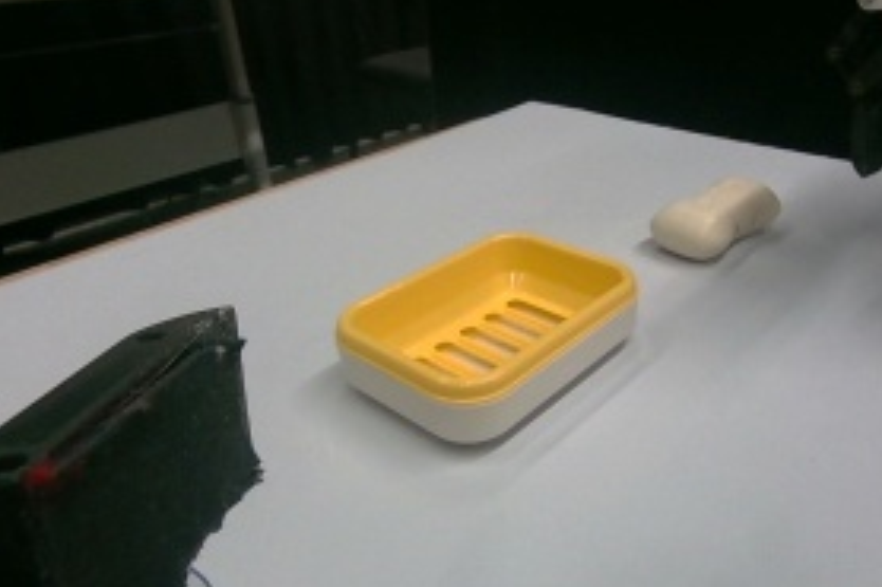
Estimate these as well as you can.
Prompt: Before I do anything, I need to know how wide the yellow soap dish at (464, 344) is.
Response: About 13.4 cm, judging by the image.

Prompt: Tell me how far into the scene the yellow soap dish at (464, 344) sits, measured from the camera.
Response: Roughly 33.2 cm from the viewpoint.

